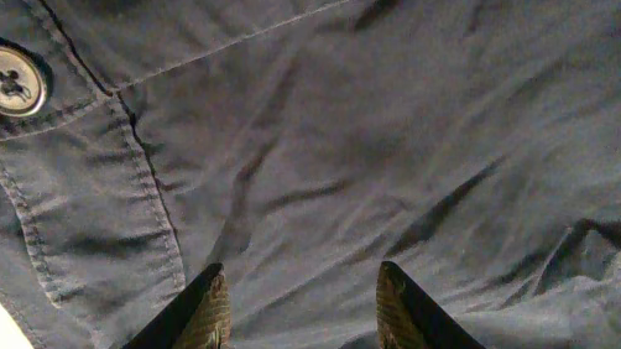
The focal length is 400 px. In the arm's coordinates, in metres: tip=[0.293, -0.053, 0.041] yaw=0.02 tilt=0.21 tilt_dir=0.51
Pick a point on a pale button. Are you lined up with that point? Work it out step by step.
Pale button: at (8, 79)
Spot straight below the gripper: (277, 188)
Error right in the picture ≈ -0.076 m
Error up in the picture ≈ 0.042 m
Picture right, in the arm's axes = (cos(yaw), sin(yaw)) = (cos(0.02), sin(0.02)) = (1.000, 0.020)
Picture up, in the arm's axes = (-sin(yaw), cos(yaw)) = (-0.020, 1.000)
Move = error right * picture right + error up * picture up = -0.076 * (1.000, 0.020) + 0.042 * (-0.020, 1.000) = (-0.077, 0.040) m
Goal = tip + move = (0.293, -0.053) + (-0.077, 0.040) = (0.216, -0.013) m
Length of the move = sqrt((-0.077)^2 + 0.040^2) = 0.087 m
Lined up (within 0.02 m)? 0.087 >= 0.02, so no
